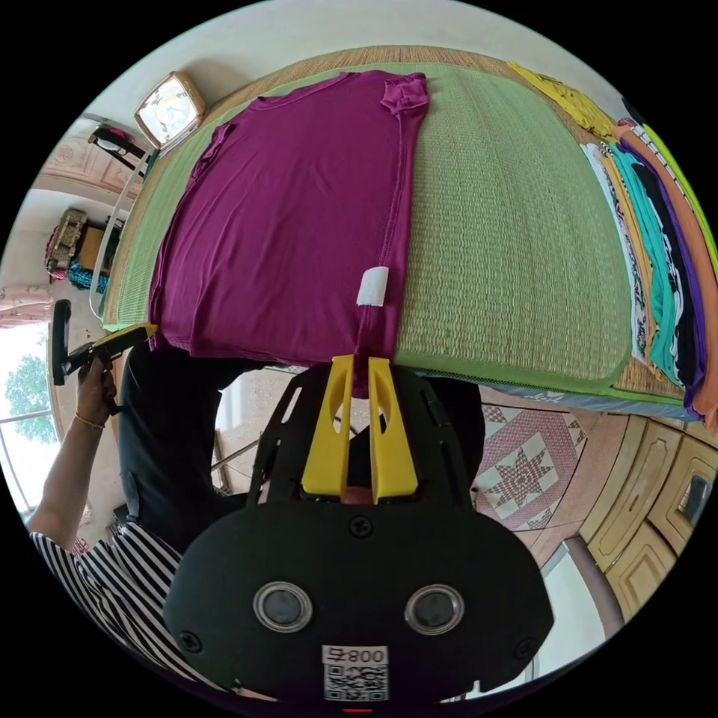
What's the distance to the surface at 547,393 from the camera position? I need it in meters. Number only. 0.175
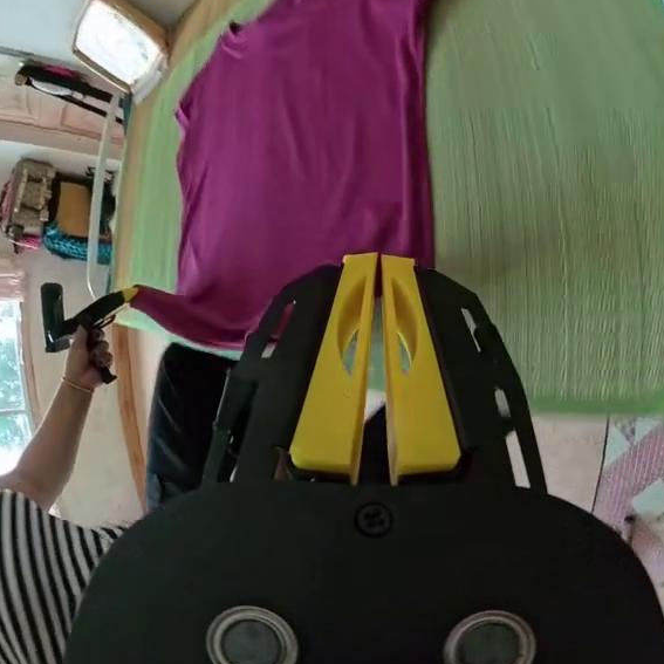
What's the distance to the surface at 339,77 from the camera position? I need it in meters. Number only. 0.307
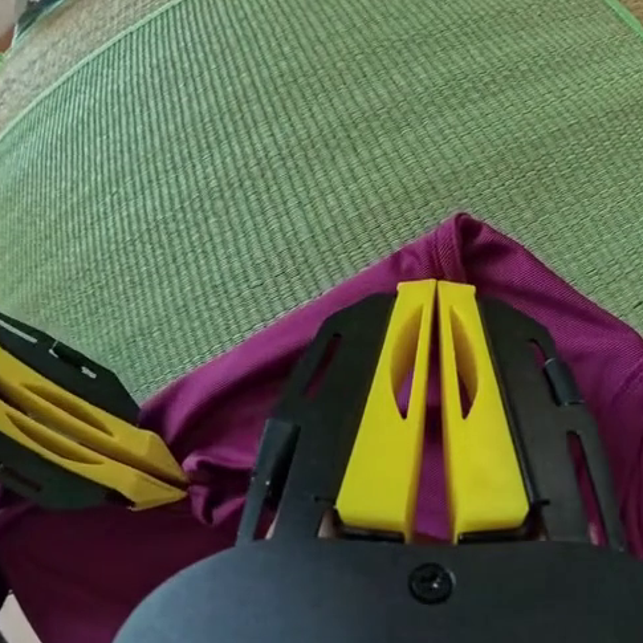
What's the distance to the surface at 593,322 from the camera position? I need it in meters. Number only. 0.146
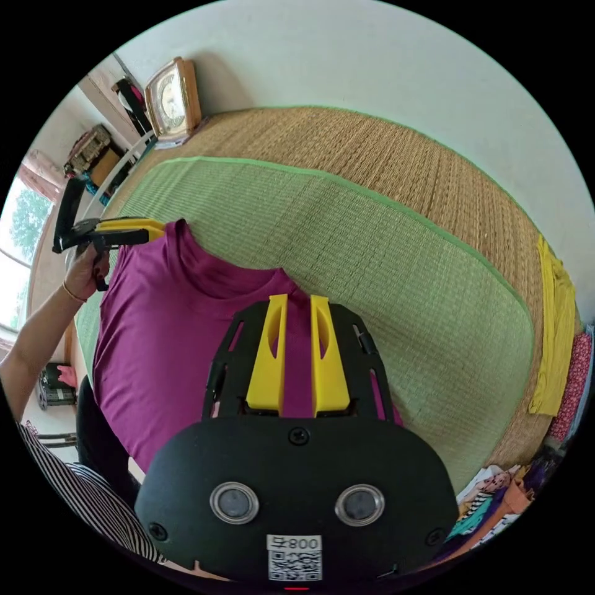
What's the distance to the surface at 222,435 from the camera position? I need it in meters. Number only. 0.043
